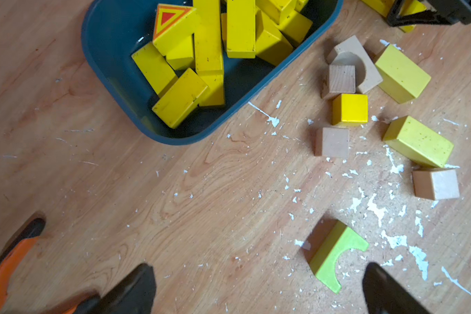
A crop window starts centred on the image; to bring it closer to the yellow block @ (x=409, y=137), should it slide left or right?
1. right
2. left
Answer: 1
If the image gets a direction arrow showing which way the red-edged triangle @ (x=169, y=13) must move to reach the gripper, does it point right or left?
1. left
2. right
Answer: 2
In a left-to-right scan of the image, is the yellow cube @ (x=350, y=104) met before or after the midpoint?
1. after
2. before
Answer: 1
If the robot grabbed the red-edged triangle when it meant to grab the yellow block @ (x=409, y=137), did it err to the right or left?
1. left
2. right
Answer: 1
